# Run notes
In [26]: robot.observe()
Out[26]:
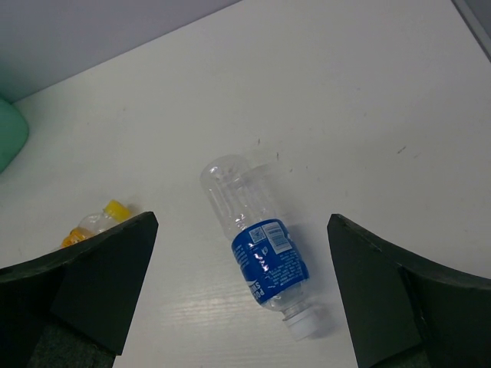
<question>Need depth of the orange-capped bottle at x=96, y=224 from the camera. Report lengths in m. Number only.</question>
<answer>0.445</answer>
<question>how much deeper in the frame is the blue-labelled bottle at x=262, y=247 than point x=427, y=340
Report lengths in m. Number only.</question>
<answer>0.232</answer>
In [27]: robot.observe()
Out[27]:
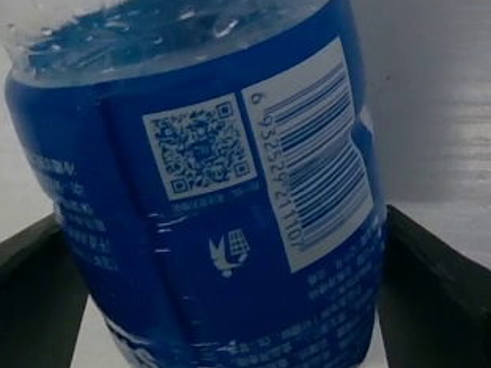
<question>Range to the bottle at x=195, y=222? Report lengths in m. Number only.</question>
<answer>0.098</answer>
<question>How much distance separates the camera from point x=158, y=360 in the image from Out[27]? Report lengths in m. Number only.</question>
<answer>0.115</answer>
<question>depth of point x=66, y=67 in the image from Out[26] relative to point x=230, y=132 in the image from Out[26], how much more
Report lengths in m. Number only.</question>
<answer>0.173</answer>
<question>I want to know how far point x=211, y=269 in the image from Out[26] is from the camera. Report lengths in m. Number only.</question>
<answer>0.372</answer>
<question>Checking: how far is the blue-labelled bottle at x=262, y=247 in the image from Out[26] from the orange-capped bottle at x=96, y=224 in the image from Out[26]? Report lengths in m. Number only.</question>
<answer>0.285</answer>
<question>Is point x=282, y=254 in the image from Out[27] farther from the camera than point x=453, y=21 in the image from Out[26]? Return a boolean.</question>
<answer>false</answer>
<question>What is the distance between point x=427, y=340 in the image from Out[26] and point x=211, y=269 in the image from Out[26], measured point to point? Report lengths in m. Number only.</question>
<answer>0.329</answer>
